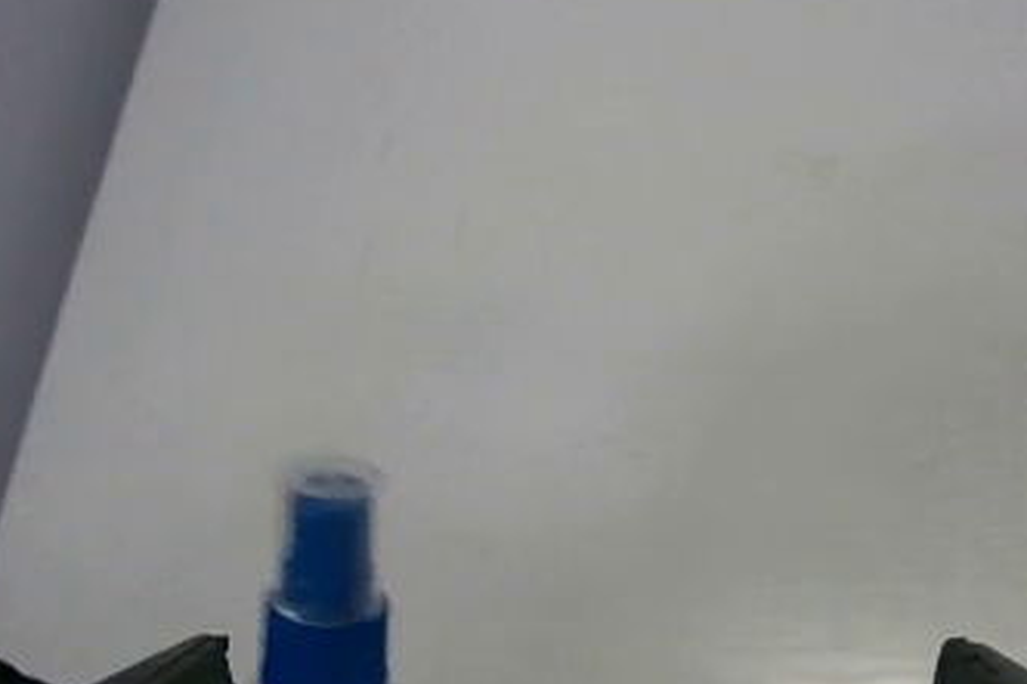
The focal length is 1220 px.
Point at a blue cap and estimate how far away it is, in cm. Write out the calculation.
Location: (326, 648)
Edge pixels: (276, 588), (375, 588)
Size in pixels = 375 - 276 = 99 px
Real size ≈ 1.7 cm
Depth = focal length × real size / size in pixels = 1220 × 1.7 / 99 = 20.9 cm
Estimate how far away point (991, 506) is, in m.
0.339
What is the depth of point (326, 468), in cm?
53.9
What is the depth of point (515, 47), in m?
0.536
